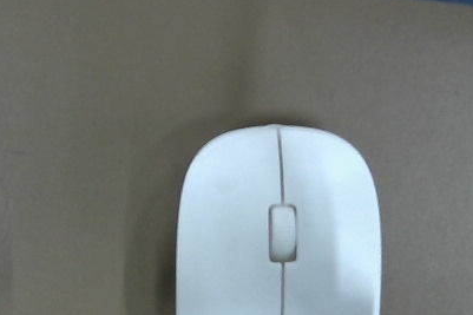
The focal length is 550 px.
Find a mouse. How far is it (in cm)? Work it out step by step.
Location: (278, 263)
Edge pixels: (176, 287), (380, 287)
Span in pixels = 380 - 176 = 204 px
Physical span: about 5.8 cm
Distance = focal length * physical span / span in pixels = 550 * 5.8 / 204 = 15.6 cm
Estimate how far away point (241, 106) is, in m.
0.162
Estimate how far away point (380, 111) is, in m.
0.167
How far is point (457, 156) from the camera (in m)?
0.173
